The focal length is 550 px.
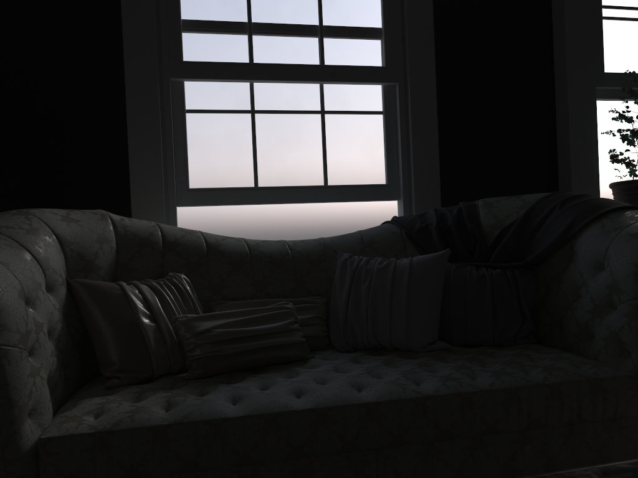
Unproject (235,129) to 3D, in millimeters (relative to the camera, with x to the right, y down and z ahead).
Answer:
(-493, -714, 3274)

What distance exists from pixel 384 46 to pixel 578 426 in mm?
2432

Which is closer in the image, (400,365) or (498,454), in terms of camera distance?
(498,454)

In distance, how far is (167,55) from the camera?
122 inches

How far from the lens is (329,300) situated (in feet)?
8.79

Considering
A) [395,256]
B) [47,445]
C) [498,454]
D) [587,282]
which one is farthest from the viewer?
[395,256]

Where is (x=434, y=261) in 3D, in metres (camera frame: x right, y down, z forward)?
(0.52, 0.05, 2.47)

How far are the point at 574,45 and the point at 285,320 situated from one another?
9.19ft

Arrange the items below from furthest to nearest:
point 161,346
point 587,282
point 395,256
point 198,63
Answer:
1. point 198,63
2. point 395,256
3. point 587,282
4. point 161,346

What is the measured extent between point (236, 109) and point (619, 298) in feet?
7.40

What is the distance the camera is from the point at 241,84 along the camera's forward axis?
3280mm

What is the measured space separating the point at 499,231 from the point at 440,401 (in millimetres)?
1161

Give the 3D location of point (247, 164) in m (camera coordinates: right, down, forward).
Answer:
(-0.42, -0.51, 3.29)

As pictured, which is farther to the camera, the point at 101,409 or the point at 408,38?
the point at 408,38

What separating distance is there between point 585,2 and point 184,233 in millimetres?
3049

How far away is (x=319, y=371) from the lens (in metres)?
2.07

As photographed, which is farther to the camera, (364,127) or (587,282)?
(364,127)

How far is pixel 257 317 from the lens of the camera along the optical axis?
223 centimetres

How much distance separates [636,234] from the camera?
212cm

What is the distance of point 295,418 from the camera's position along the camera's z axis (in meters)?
1.72

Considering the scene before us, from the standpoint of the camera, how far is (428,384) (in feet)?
6.22

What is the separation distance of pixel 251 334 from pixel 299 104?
172 centimetres

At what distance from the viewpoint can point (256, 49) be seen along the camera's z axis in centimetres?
324
